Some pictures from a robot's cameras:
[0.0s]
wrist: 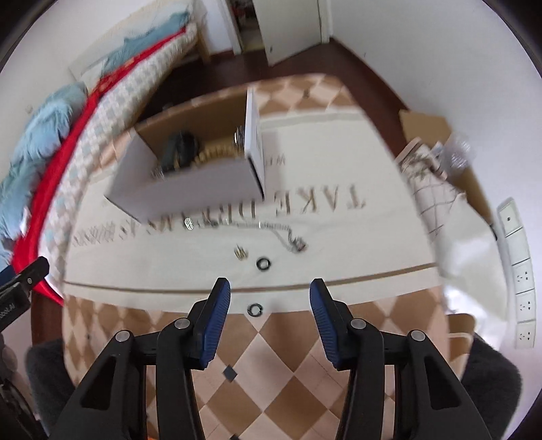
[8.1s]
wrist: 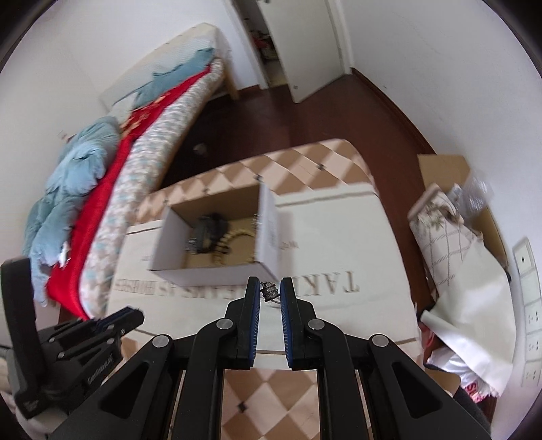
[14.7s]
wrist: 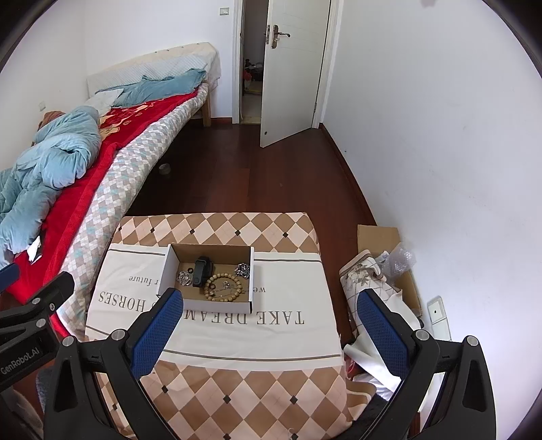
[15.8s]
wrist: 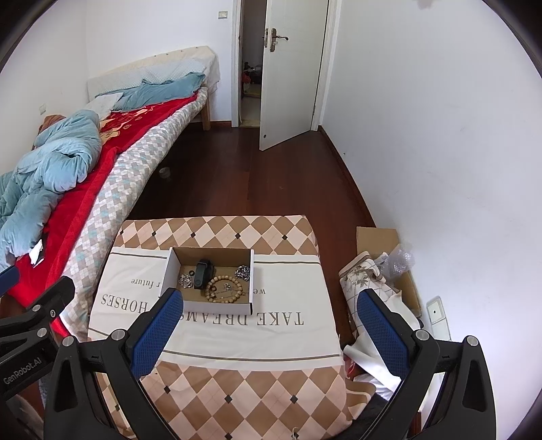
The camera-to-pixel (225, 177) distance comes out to 1449 millimeters.
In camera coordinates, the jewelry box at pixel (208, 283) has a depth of 436 millimeters.
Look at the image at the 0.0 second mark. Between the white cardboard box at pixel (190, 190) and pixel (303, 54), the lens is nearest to the white cardboard box at pixel (190, 190).
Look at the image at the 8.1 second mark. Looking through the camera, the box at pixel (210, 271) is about 250 millimeters away.
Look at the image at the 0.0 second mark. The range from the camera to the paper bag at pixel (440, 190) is 441 millimeters.
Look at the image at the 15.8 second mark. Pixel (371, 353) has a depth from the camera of 573 millimeters.
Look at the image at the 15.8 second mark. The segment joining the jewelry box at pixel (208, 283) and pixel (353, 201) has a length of 1226 millimeters.
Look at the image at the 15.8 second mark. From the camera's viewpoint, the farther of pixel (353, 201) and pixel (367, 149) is pixel (353, 201).
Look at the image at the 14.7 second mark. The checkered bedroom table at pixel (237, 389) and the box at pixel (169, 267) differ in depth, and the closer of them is the checkered bedroom table.
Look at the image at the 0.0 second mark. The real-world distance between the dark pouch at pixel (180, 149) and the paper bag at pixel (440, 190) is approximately 637 millimeters.
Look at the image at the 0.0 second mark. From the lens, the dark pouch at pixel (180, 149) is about 233 millimeters away.
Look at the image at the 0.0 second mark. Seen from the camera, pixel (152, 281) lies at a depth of 214 millimeters.
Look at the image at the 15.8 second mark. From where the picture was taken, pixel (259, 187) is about 1393 millimeters away.
